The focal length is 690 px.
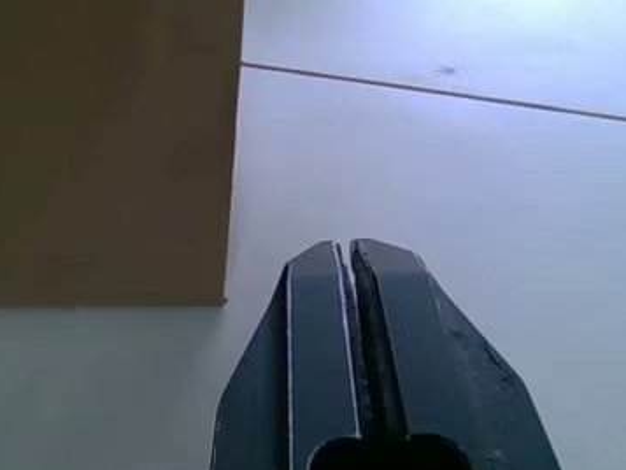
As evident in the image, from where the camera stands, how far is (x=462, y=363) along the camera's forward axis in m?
0.07

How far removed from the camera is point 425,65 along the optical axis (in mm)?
303

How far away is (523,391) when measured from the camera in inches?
2.66

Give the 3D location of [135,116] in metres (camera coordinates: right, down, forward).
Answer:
(-0.036, -0.024, 0.140)

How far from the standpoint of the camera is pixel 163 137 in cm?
14.5

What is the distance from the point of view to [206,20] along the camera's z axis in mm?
127

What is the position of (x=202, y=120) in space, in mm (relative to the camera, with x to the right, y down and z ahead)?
(-23, -24, 142)

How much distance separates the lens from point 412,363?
2.65 inches

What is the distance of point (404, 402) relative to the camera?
0.06m

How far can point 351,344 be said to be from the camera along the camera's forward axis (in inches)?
2.83

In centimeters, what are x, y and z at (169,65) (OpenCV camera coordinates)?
(-2.8, -3.3, 13.3)

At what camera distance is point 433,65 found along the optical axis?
0.30 m
